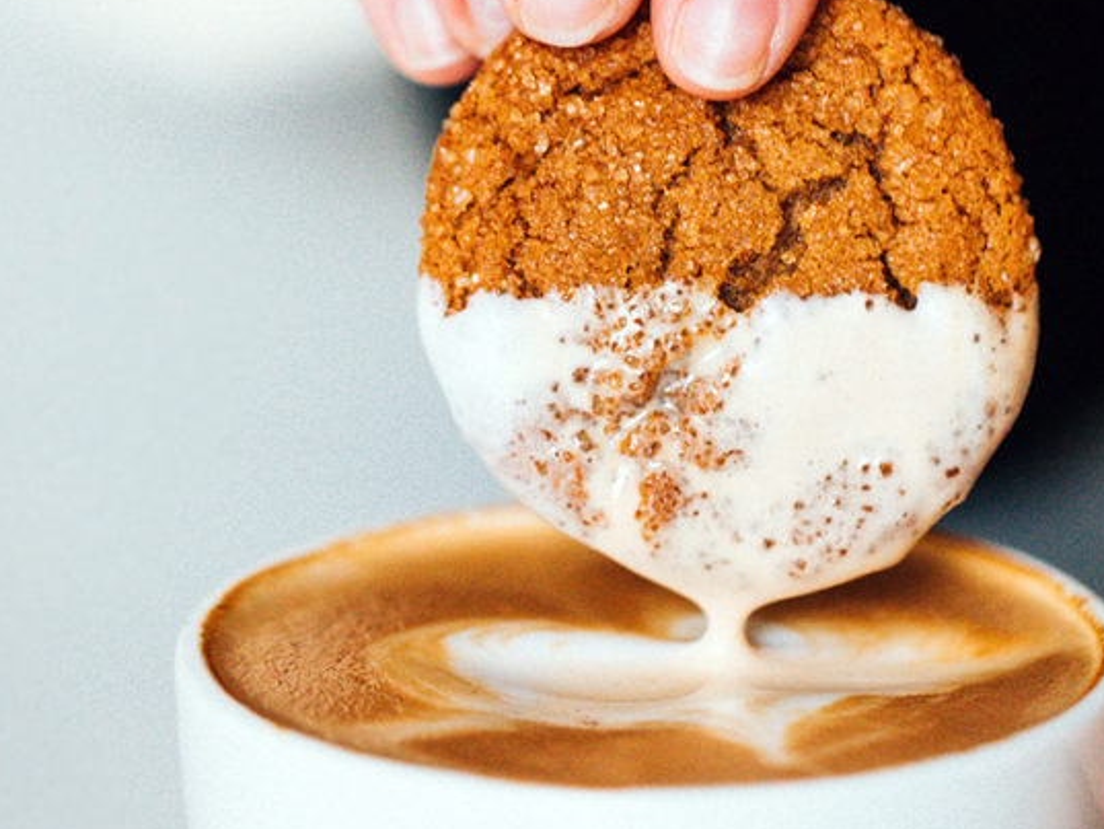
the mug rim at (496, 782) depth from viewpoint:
243 millimetres.
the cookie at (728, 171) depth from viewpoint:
269 millimetres.
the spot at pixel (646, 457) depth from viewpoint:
274 millimetres.
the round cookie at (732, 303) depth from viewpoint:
268 millimetres.
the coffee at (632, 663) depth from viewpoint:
290 millimetres.
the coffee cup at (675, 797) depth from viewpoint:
238 millimetres.
